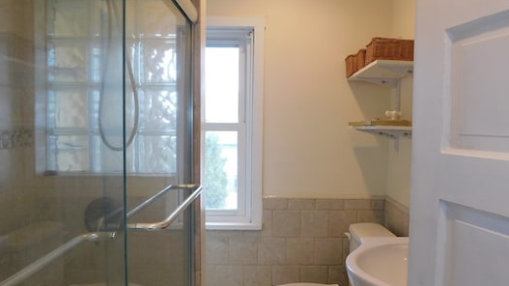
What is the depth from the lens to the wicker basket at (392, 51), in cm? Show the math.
Edge pixels: (365, 51), (413, 51)
True span across the line of sight ≈ 23.0 cm
Apparent span = 413 - 365 = 48 px
Focal length ≈ 350 px
Distance from the camera = focal length × true span / apparent span = 350 × 23.0 / 48 = 167.7 cm
